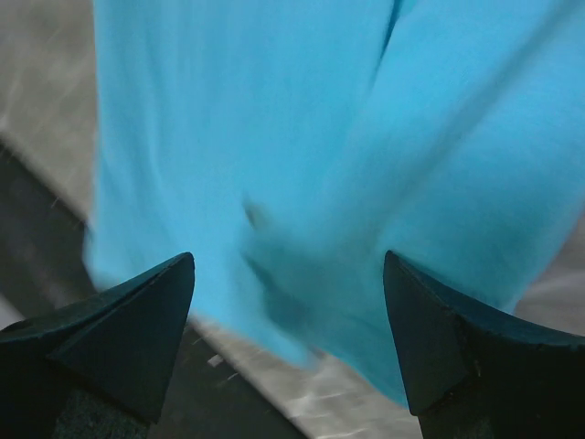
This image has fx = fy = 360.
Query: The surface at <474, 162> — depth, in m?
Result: 0.122 meters.
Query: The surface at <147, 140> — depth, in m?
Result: 0.179 meters.
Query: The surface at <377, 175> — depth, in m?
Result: 0.137 meters.
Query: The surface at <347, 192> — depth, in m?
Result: 0.145 meters.
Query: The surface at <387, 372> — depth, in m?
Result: 0.165 meters.
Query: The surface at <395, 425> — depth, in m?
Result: 0.178 meters.
